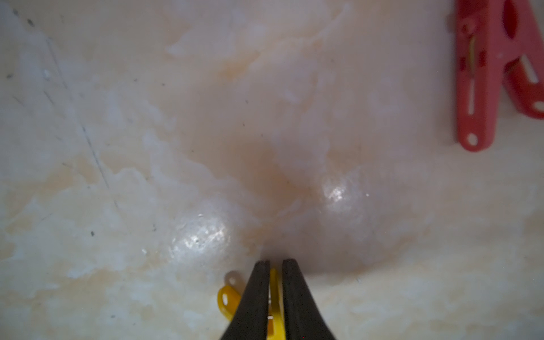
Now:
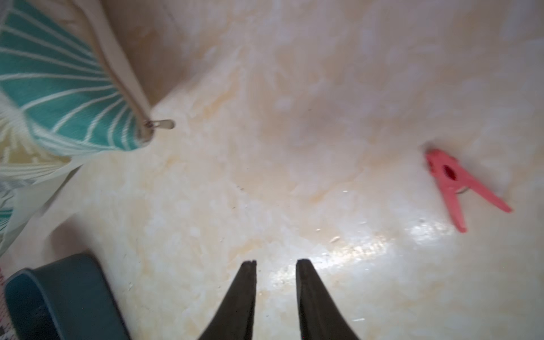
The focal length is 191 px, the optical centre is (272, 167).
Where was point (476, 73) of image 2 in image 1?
out of view
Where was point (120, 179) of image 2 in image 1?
out of view
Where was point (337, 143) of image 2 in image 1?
out of view
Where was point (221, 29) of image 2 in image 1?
out of view
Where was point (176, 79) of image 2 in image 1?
out of view
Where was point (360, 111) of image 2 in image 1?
out of view
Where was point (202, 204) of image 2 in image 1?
out of view
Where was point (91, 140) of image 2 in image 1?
out of view
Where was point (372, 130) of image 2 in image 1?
out of view
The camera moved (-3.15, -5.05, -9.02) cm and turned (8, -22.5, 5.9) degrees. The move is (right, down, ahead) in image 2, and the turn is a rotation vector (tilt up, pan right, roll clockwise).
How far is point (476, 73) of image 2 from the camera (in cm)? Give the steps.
In image 1: out of view, so can't triangulate
Estimated depth ≈ 12.7 cm
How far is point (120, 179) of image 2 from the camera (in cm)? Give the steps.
In image 1: out of view, so can't triangulate
Estimated depth ≈ 27.2 cm
